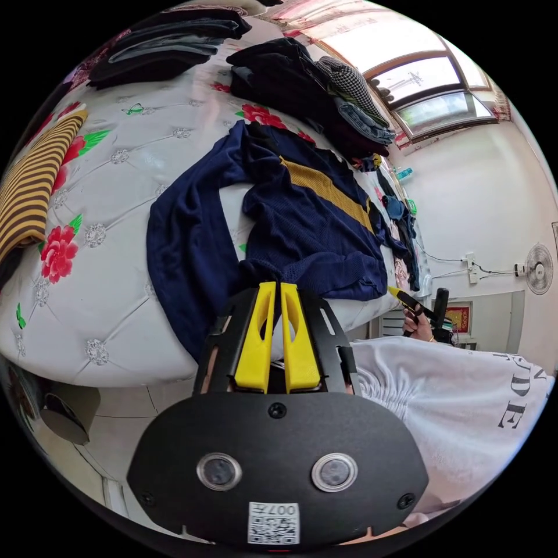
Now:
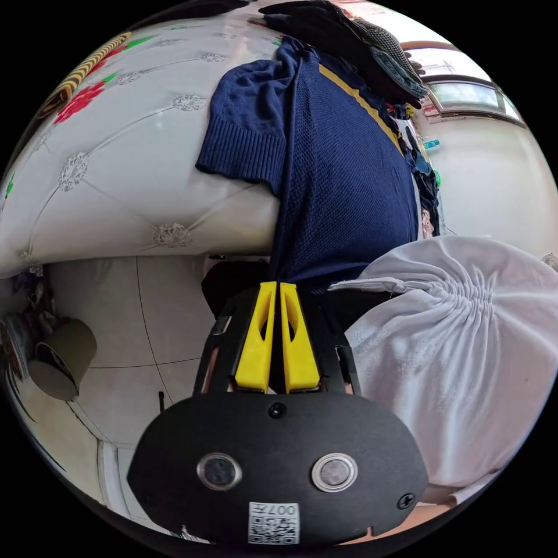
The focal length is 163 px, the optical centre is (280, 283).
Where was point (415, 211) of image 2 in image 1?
[384, 271]
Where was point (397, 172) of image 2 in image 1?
[361, 246]
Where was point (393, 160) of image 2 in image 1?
[357, 234]
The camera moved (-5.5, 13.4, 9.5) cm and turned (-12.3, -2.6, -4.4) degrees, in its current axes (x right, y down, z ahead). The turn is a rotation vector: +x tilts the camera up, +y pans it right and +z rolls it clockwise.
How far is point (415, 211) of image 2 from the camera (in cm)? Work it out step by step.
Same point in image 1: (384, 271)
Lens distortion: too large to triangulate
Depth by eye ≈ 45.1 cm
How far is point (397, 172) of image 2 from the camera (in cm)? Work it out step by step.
Same point in image 1: (361, 246)
Lens distortion: too large to triangulate
Depth by eye ≈ 35.0 cm
